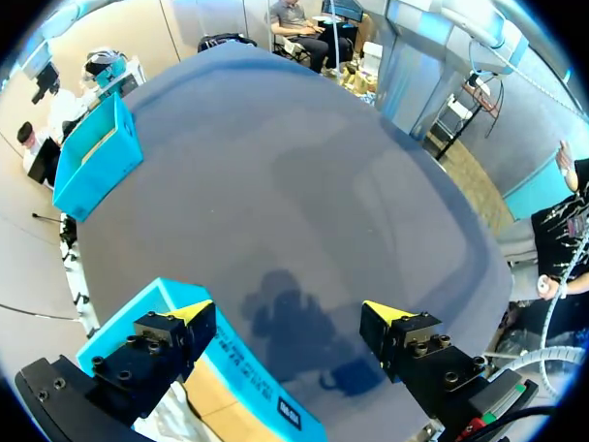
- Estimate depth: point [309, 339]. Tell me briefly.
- The depth is 0.311 metres.
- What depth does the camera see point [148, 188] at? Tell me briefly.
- 0.415 metres.
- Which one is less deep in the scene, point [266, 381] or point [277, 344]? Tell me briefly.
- Point [266, 381], by the look of it.
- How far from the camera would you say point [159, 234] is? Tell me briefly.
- I'd say 0.373 metres.
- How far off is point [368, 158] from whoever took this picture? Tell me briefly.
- Looks like 0.453 metres.
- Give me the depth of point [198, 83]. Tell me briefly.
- 0.587 metres.
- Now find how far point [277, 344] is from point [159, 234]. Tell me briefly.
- That's roughly 0.329 metres.
